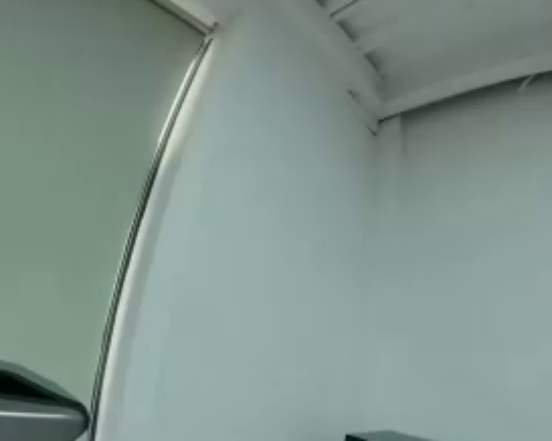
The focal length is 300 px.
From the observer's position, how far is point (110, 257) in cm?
84.3

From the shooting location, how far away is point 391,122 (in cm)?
179.1

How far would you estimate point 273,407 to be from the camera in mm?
923

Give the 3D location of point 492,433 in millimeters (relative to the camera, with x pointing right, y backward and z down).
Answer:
(776, -739, 674)

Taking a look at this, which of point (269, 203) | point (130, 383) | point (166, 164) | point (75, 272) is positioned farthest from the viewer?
point (269, 203)

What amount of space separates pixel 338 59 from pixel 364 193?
696 millimetres

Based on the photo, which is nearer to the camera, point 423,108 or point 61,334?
point 61,334

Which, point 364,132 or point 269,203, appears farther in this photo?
point 364,132

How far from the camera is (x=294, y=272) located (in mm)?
1140

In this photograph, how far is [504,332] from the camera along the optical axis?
0.907m

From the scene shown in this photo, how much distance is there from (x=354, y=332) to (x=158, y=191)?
1020mm

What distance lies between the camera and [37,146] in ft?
2.562

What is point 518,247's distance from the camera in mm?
1028

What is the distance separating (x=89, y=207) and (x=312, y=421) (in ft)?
3.641

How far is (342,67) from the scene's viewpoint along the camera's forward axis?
5.315ft

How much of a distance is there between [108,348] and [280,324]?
0.577 metres

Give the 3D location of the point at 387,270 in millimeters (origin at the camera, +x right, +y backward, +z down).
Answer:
(529, -1401, 215)

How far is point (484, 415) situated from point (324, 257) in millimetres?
879

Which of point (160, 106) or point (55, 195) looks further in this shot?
point (160, 106)

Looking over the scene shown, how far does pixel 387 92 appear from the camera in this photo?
1.748 meters

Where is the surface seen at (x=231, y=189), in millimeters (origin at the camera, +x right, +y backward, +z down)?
(-144, -1035, -105)

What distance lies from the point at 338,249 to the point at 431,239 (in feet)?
1.412

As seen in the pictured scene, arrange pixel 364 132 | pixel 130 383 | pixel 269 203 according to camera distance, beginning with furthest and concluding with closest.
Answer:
pixel 364 132, pixel 269 203, pixel 130 383
